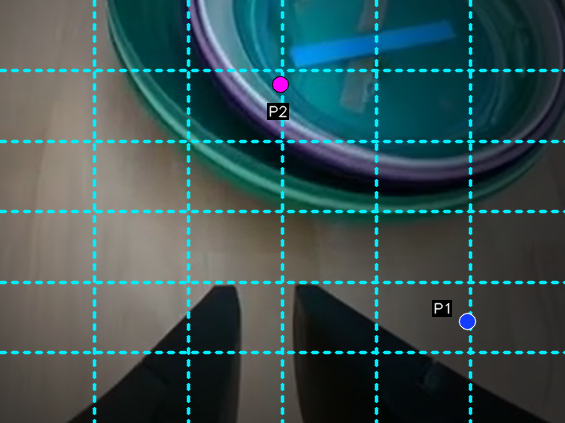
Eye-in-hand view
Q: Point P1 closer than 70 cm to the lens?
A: yes
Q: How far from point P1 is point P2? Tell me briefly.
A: Estimated: 14.6 cm.
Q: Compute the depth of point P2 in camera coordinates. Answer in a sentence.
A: The camera is 28.2 cm from point P2.
